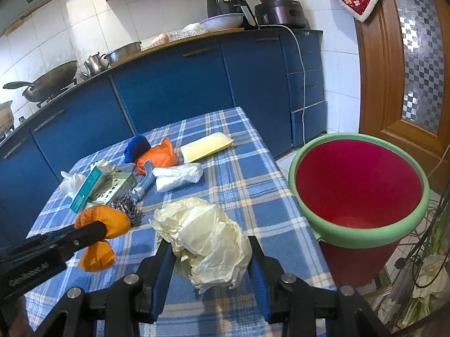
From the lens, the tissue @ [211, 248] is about 10 centimetres away.
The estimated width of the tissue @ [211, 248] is 4 centimetres.
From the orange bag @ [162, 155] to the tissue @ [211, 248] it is 27 centimetres.
